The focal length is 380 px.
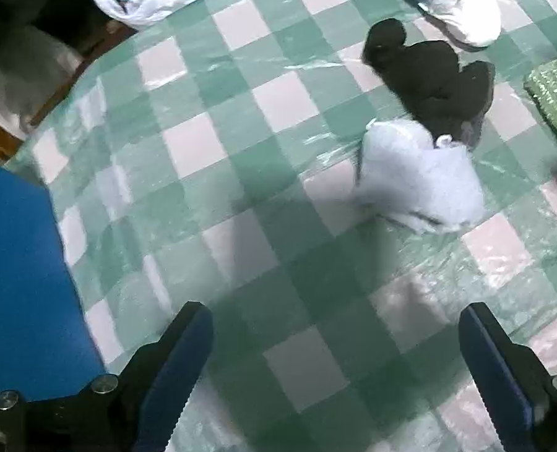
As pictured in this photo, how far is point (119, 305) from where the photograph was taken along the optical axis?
0.665 feet

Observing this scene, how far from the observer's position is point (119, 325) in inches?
7.93

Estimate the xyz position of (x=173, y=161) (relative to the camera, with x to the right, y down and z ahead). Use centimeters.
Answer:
(-6.2, -3.6, 21.3)

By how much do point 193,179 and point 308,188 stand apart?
0.07 meters

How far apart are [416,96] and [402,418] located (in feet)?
0.55

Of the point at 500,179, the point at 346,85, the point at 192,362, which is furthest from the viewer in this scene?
the point at 346,85

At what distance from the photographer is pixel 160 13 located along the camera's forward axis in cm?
35.3

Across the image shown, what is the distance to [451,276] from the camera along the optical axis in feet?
0.59

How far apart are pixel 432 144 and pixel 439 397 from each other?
0.408 feet

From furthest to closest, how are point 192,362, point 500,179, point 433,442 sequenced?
point 500,179 > point 433,442 > point 192,362

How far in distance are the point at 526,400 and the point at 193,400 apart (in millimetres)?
157

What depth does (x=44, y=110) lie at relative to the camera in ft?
1.97

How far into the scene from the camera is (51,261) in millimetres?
212

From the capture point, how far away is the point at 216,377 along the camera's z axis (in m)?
0.18

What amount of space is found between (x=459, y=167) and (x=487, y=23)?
11.7cm

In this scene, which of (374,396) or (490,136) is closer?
(374,396)

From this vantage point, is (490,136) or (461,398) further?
(490,136)

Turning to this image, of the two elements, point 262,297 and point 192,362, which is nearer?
point 192,362

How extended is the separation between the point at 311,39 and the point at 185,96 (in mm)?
88

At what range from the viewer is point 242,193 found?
205mm

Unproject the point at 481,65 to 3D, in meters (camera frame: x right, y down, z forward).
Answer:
(0.108, -0.087, 0.170)

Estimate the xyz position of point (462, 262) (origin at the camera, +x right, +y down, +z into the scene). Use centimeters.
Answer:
(9.5, 2.0, 18.1)

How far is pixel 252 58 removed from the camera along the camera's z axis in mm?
225
